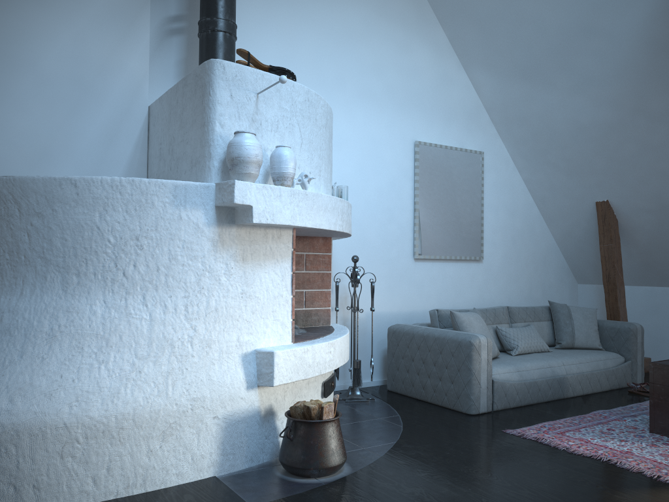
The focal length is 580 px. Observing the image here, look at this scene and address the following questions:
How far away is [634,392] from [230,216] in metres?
4.17

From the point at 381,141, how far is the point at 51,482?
406 cm

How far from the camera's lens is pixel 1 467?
8.54 feet

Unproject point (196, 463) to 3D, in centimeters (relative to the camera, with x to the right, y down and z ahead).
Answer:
(-73, 112, 306)

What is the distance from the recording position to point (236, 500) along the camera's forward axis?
2.80 m

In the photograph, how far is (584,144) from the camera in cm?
586

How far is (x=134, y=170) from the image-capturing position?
13.7 feet

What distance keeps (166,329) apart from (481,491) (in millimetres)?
1825

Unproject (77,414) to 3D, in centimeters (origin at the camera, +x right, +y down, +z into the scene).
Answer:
(-121, 77, 273)

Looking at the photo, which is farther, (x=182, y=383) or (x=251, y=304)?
(x=251, y=304)

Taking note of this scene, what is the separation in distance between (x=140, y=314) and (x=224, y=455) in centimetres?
90

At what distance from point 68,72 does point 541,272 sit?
5406mm

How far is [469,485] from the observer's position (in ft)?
9.94

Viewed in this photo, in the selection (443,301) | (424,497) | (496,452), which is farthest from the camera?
(443,301)

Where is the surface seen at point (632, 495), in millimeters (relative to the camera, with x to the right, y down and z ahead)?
(1499, 1230, 2912)

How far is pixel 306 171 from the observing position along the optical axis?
378cm

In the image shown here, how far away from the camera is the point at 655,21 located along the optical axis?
4.65 metres

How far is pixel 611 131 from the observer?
557 cm

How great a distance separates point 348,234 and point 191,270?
138 cm

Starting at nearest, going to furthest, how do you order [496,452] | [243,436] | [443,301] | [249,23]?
[243,436]
[496,452]
[249,23]
[443,301]

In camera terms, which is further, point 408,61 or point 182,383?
point 408,61

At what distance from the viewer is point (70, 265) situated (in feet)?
9.84

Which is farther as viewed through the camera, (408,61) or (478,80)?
(478,80)
